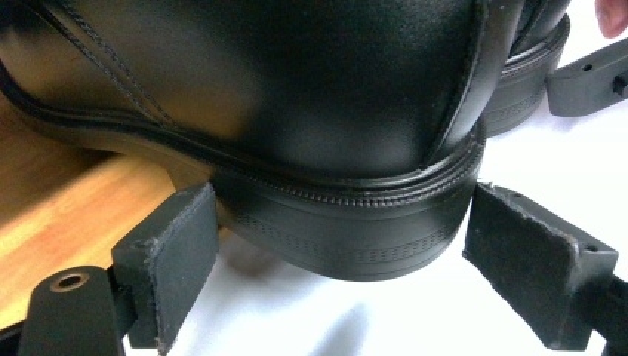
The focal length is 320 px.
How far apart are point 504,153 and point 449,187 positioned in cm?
13.0

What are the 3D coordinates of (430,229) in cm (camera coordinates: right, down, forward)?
(3.0, 1.3, 8.2)

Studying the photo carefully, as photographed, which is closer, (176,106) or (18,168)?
(176,106)

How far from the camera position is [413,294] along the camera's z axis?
0.462 feet

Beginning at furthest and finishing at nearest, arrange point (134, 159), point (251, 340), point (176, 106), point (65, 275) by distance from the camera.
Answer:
point (134, 159) > point (251, 340) > point (176, 106) > point (65, 275)

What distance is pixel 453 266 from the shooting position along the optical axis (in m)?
0.148

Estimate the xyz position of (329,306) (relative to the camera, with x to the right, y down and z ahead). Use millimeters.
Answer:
(7, 54, 136)

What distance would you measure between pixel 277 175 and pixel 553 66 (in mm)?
142

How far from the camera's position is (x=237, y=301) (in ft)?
0.442

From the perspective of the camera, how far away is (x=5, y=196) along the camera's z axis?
0.484 ft

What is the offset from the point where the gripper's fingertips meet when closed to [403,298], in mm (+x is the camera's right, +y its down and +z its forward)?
(29, 45, 26)

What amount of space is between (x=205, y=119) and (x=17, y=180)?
0.136 meters

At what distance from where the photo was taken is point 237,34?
0.068m

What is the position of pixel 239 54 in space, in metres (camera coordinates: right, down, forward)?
(-0.017, -0.028, 0.074)

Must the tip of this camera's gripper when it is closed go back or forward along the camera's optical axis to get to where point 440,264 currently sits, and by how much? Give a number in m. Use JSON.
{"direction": "forward", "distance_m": 0.035}

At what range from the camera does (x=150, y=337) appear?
6.7 cm

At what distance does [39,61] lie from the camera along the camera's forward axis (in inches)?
3.67

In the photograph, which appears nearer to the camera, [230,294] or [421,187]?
[421,187]

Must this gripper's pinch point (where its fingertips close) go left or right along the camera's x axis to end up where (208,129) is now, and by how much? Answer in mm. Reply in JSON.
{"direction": "left", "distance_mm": 37}

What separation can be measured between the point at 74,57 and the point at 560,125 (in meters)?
0.237

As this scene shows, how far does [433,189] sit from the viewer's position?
7.5cm

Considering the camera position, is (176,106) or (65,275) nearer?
(65,275)

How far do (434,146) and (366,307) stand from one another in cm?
9.1

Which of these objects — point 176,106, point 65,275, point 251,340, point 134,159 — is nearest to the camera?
point 65,275

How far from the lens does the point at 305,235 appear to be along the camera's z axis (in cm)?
8.4

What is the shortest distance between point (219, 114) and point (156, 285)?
0.040 meters

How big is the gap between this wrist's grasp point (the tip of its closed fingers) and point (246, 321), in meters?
0.065
